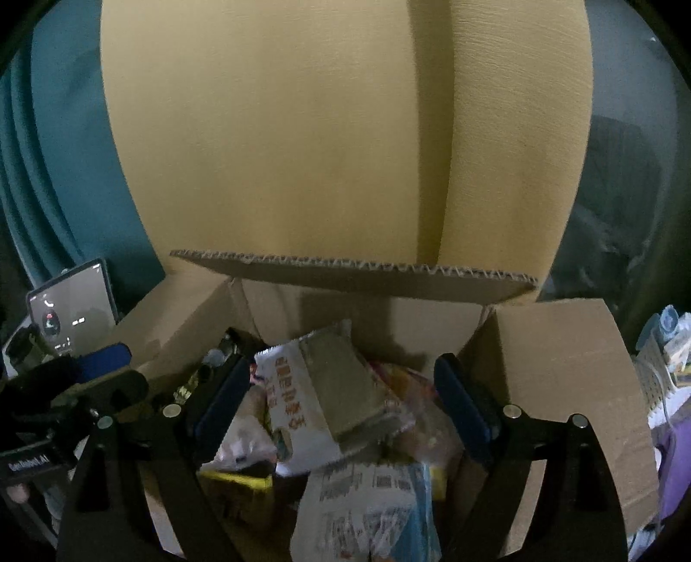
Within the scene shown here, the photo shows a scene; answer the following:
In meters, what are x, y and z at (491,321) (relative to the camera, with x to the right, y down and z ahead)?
(0.132, 0.035, 0.207)

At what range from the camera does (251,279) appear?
0.28 metres

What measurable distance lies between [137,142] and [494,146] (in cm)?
30.8

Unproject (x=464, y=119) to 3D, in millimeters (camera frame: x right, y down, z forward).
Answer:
(69, -92, 118)

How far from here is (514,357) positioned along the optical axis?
15.9 centimetres

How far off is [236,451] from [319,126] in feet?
0.88

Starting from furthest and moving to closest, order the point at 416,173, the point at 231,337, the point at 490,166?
the point at 231,337 → the point at 416,173 → the point at 490,166

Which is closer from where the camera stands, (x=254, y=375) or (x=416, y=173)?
(x=416, y=173)

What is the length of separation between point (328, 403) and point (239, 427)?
75 millimetres

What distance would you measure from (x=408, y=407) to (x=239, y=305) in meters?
0.21

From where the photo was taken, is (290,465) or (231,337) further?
(231,337)

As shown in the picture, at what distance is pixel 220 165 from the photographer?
0.20 metres

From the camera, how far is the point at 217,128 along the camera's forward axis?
17.4 centimetres

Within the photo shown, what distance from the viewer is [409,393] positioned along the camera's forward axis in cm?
19.6

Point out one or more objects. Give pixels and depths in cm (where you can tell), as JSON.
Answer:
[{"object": "white basket", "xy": [657, 376]}, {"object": "open cardboard box", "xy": [557, 372], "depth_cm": 13.0}, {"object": "lit tablet", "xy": [74, 309]}, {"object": "white printed pack", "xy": [367, 506], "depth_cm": 11.3}]

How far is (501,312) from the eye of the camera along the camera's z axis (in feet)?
0.66

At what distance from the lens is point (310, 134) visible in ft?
0.66

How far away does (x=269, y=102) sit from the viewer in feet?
0.56
